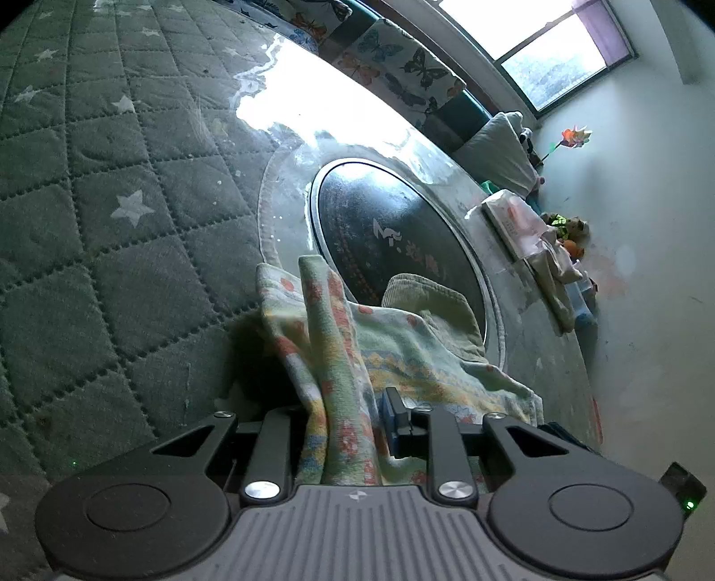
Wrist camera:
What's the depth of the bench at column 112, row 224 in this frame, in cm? 12.7 cm
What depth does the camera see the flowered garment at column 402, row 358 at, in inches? 7.6 in
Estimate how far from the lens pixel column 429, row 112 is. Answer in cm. 154.3 cm
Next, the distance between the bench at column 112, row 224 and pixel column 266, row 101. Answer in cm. 20.7 cm
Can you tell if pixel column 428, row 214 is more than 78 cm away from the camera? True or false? false
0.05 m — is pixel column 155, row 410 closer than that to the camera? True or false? false
